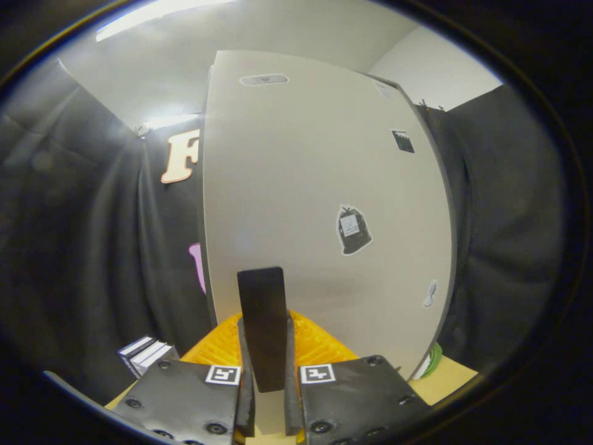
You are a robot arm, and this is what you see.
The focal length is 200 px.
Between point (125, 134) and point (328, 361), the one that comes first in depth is point (328, 361).
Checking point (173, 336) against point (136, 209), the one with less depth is point (173, 336).
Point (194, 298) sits 58.6 centimeters from the camera.
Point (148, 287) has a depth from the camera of 58.6 centimeters.
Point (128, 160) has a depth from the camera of 62.9 centimeters.
